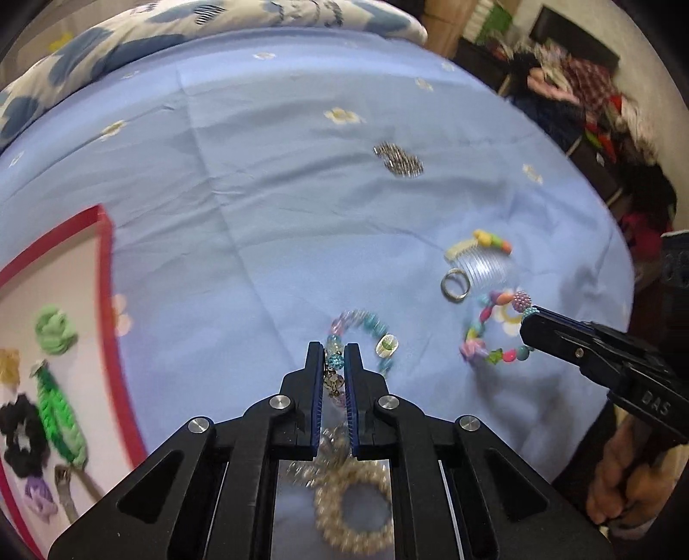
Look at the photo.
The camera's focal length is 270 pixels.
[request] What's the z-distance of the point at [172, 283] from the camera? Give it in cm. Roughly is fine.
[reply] Depth: 16 centimetres.
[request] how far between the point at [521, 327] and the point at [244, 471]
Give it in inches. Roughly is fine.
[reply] Approximately 6 inches.
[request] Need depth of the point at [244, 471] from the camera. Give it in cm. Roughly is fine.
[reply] Close to 5 centimetres.
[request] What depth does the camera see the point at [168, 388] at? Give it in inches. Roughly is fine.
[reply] The depth is 5 inches.
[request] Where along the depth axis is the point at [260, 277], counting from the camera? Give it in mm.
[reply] Depth: 175 millimetres.
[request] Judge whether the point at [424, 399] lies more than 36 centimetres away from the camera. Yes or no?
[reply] No.
